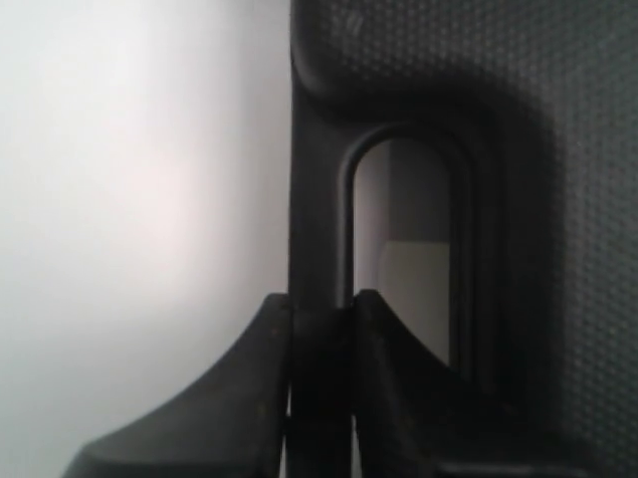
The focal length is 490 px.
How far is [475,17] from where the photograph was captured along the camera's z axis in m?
0.085

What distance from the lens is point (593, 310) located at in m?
0.088

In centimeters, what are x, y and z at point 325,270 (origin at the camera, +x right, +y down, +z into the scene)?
(0.1, 0.7, 10.6)

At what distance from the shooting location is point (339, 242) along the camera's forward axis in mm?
106

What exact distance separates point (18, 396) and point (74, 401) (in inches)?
0.73

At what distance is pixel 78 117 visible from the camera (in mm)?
152

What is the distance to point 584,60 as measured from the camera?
8.5 centimetres

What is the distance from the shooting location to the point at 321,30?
3.55 inches

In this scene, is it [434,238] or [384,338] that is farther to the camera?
[434,238]

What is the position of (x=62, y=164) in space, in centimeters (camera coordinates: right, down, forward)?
(-7.9, -2.3, 15.3)

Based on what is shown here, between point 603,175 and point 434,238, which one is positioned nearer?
point 603,175

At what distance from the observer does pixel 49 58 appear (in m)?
0.152

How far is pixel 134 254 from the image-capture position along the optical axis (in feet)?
0.499

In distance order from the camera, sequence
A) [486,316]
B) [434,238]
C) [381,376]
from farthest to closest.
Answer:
[434,238], [486,316], [381,376]

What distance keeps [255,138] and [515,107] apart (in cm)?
8.1

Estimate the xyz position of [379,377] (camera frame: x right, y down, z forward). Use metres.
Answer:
(0.010, 0.022, 0.080)

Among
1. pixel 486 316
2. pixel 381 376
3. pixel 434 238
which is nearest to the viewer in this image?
pixel 381 376

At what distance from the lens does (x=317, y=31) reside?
0.296 feet

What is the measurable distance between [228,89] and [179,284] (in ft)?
0.200

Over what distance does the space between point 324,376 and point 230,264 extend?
0.055 m

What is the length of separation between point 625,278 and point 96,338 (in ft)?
0.462

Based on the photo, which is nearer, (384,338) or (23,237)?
(384,338)

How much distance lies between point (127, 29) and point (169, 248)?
0.224ft
